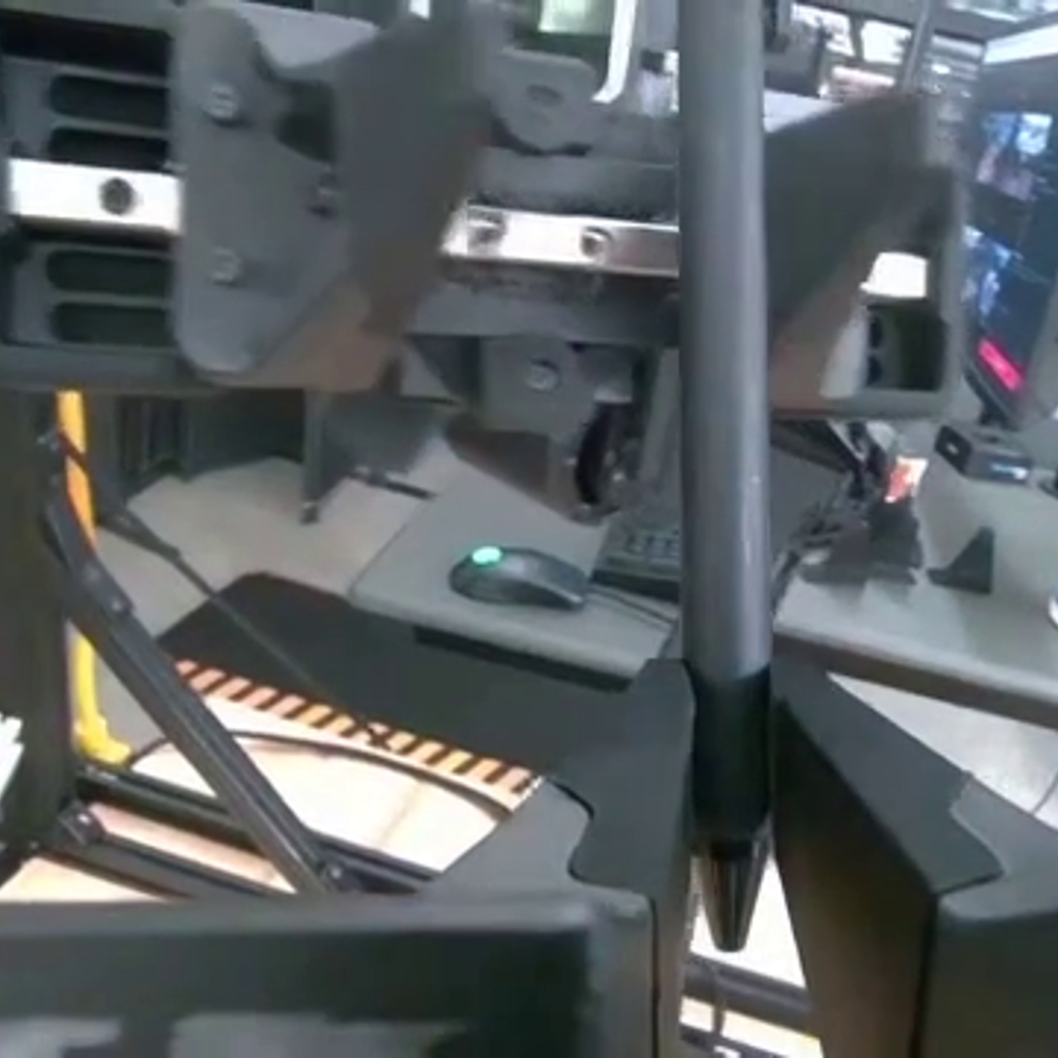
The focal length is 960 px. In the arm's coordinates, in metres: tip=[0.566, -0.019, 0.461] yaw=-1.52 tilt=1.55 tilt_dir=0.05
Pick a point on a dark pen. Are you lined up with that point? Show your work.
Dark pen: at (718, 383)
Spot straight below the gripper: (742, 693)
Gap right in the image ≈ -0.010 m
Gap up in the image ≈ 0.005 m
Image right, in the arm's axes = (cos(yaw), sin(yaw)) = (cos(-1.52), sin(-1.52)) = (0.051, -0.999)
Image up, in the arm's axes = (-sin(yaw), cos(yaw)) = (0.999, 0.051)
Move = gap right · image right + gap up · image up = -0.010 · (0.051, -0.999) + 0.005 · (0.999, 0.051) = (0.004, 0.010) m
Target = tip + move = (0.566, -0.019) + (0.004, 0.010) = (0.570, -0.009) m
Length of the move = √(0.004² + 0.010²) = 0.011 m
Lined up (within 0.02 m)? 0.011 < 0.02, so yes
